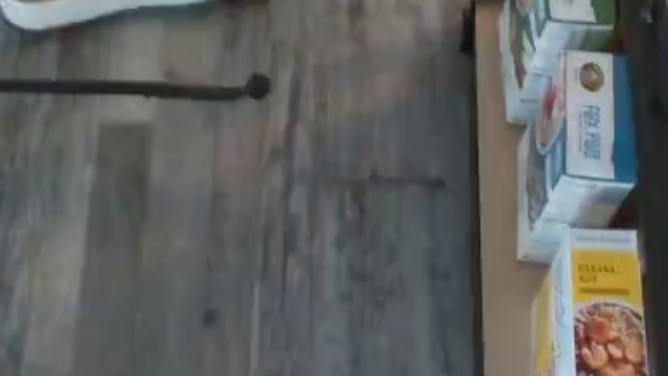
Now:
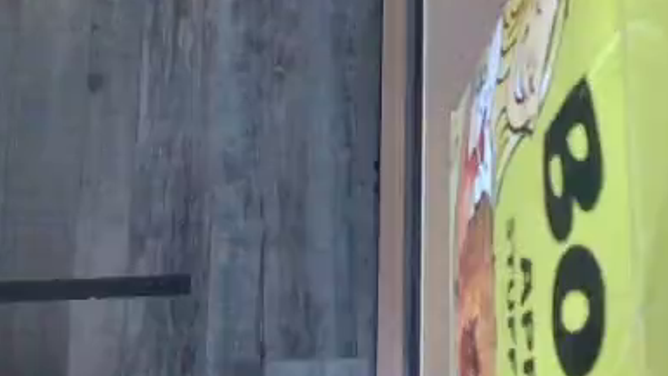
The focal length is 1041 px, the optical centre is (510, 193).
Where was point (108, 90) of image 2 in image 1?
[222, 325]
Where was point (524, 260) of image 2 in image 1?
out of view
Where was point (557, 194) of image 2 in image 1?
out of view
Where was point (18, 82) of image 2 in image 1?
[137, 319]
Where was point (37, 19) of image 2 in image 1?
[156, 260]
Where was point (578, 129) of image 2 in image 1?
out of view
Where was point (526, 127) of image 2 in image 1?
out of view
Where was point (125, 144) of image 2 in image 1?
out of view
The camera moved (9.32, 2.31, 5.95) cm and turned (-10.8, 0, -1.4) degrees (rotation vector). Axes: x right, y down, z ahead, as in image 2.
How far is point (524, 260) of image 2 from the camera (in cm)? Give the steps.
In image 1: out of view, so can't triangulate
Depth by eye ≈ 17.6 cm
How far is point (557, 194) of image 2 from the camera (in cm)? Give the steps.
In image 1: out of view, so can't triangulate
Depth by eye ≈ 15.6 cm
